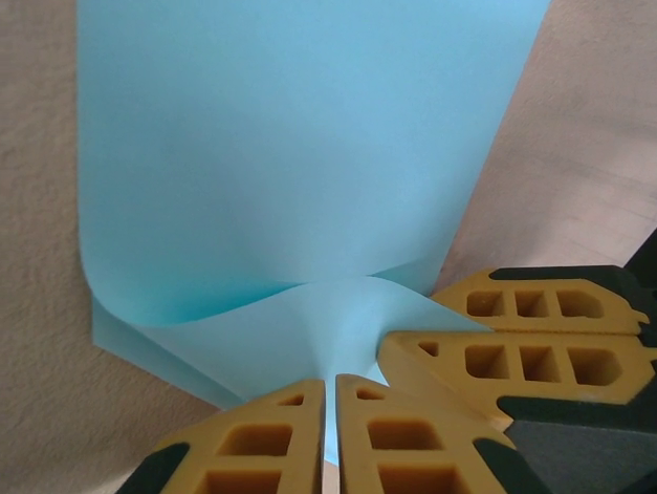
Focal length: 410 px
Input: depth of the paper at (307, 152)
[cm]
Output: Around 7.4 cm.
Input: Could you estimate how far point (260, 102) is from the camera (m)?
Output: Around 0.064 m.
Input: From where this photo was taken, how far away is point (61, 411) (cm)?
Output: Around 6.5 cm.
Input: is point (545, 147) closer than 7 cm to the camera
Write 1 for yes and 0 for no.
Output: 0
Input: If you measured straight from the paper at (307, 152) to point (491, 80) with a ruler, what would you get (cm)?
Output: Around 5.9 cm.
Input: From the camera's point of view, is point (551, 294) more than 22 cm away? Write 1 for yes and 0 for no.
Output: 0
